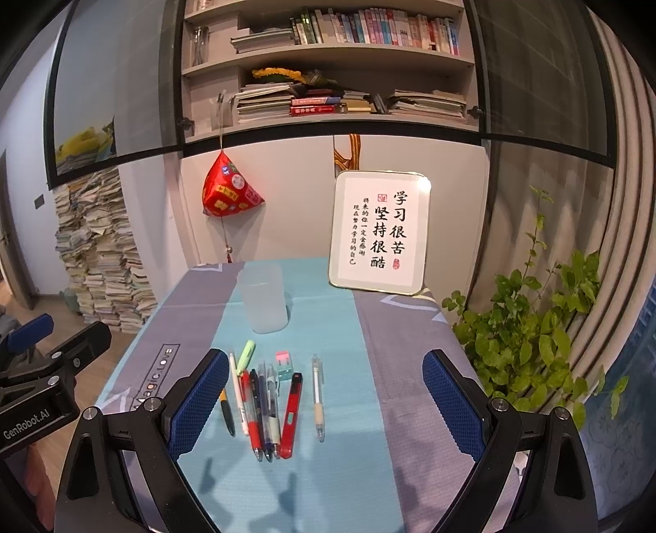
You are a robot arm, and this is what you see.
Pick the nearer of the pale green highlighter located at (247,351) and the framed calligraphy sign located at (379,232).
pale green highlighter
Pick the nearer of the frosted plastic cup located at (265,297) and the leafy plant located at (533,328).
frosted plastic cup
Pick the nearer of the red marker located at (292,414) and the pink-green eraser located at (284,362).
red marker
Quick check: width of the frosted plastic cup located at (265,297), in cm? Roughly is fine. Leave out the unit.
7
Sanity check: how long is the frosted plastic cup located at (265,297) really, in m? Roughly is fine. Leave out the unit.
0.12
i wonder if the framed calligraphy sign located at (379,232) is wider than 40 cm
no
